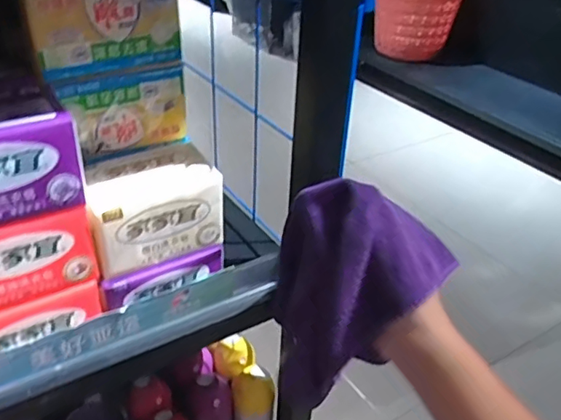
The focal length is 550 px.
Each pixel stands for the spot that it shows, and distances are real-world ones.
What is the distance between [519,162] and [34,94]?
6.380ft

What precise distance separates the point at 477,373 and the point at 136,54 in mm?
327

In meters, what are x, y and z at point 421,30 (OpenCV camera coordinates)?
(0.569, -0.725, 2.267)

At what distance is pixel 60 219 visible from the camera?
14.39 inches

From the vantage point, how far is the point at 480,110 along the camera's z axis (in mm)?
2033

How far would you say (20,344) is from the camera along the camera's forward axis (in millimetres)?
385

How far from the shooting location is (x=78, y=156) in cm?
34.9

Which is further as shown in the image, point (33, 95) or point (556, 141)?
point (556, 141)

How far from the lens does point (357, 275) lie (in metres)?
0.36

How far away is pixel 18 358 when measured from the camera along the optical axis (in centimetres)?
38.9

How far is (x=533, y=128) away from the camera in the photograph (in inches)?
74.89

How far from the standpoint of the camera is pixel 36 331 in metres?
0.39

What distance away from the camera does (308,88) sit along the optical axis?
0.43m

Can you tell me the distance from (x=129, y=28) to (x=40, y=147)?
0.392 feet

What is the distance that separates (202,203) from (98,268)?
9.2 centimetres

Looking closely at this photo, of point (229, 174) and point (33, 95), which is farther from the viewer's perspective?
point (229, 174)

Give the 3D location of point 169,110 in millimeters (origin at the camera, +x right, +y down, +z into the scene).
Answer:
(-91, -82, 448)

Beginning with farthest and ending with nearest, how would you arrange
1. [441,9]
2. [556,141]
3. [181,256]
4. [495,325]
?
[441,9] → [556,141] → [495,325] → [181,256]

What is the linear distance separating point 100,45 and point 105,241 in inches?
5.57

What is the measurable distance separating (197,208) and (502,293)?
122.3cm

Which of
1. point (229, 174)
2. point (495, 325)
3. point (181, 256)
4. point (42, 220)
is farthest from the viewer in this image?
point (495, 325)

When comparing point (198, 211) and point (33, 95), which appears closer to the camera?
point (33, 95)

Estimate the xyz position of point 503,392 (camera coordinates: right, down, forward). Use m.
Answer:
(0.144, 0.118, 0.366)
